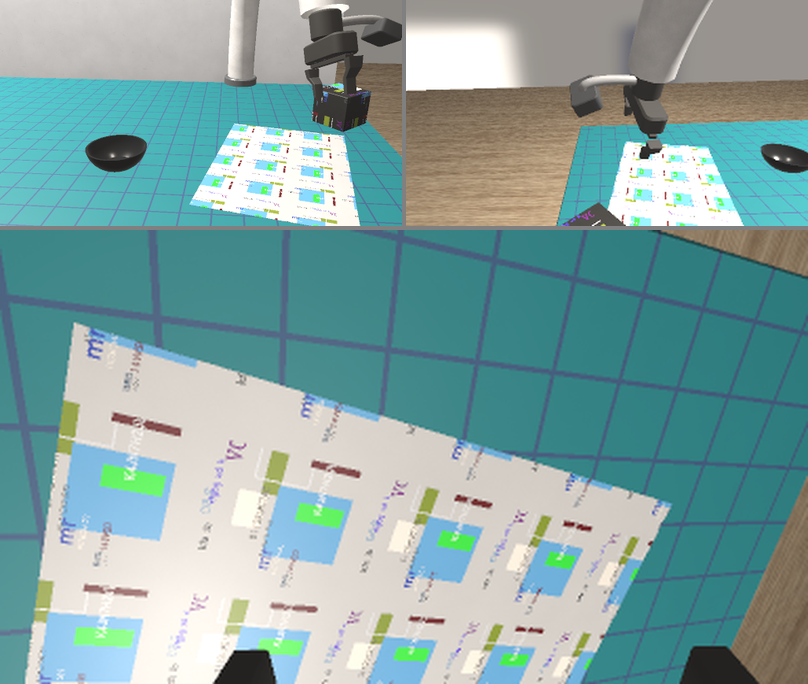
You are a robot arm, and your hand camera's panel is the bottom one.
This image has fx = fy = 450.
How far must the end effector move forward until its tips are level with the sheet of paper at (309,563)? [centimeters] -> 9.0 cm.
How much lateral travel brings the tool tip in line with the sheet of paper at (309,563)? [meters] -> Left 0.067 m.
